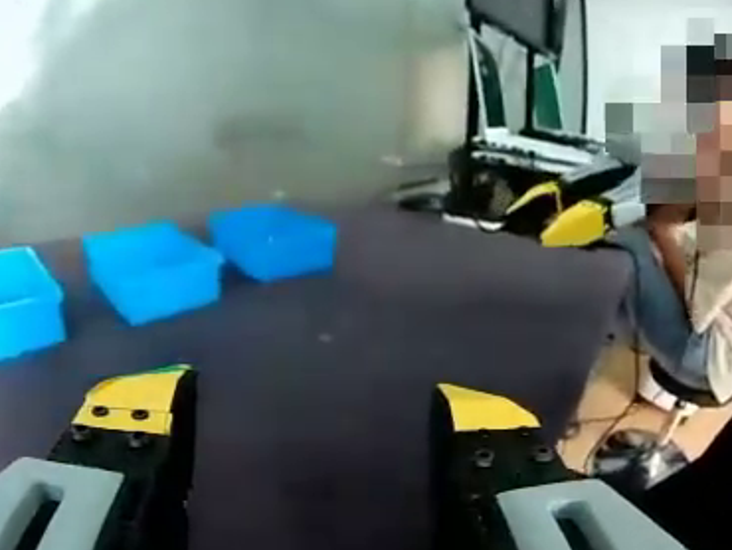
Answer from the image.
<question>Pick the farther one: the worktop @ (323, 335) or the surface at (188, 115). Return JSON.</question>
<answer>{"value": "surface at (188, 115)"}</answer>
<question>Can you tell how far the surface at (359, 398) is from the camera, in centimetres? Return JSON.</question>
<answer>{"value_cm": 32.2}</answer>
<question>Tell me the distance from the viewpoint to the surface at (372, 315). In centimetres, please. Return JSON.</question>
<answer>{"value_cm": 45.8}</answer>
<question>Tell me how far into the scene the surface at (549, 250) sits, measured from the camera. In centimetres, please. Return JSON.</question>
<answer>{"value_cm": 69.1}</answer>
